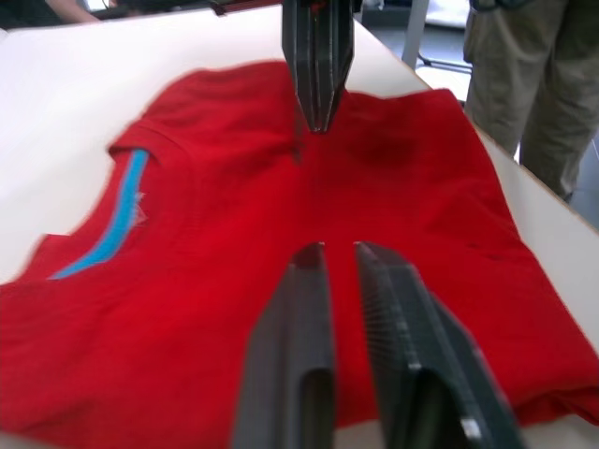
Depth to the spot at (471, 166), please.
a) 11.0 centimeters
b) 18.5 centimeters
b) 18.5 centimeters

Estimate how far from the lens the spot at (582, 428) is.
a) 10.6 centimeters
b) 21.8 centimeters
a) 10.6 centimeters

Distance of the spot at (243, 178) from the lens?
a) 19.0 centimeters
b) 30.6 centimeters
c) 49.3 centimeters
a) 19.0 centimeters

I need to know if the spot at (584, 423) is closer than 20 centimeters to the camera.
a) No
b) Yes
b) Yes

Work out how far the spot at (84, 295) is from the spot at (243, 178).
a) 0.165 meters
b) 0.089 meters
b) 0.089 meters

